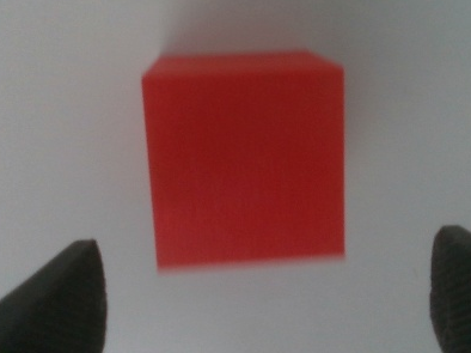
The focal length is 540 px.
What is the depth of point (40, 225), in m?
0.183
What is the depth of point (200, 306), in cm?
19.4
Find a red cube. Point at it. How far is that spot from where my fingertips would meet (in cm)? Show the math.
Where the fingertips would meet: at (277, 270), depth ≈ 11.9 cm
Red cube: at (244, 159), depth ≈ 13.4 cm
Ahead = object depth - fingertip depth = 13.4 - 11.9 = 1.5 cm
Right of the fingertips ≈ -0.8 cm
Down from the fingertips ≈ -2.4 cm
Total distance = √(ahead² + right² + down²) = √(1.5² + (-0.8)² + (-2.4)²) = 2.9 cm
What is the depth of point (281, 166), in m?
0.136
